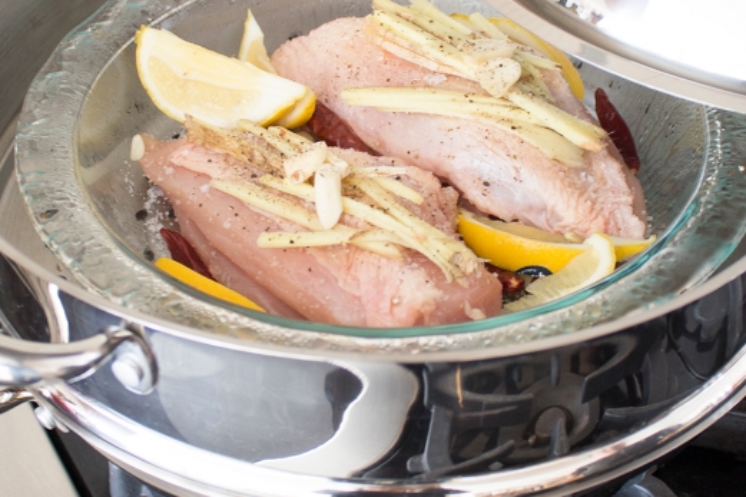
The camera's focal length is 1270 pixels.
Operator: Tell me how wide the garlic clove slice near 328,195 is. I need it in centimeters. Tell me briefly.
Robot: Around 0.9 cm across.
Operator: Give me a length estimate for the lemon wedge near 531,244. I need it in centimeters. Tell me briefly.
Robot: Somewhere around 7.1 cm.
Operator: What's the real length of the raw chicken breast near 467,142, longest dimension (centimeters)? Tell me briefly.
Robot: 15.8 cm, roughly.
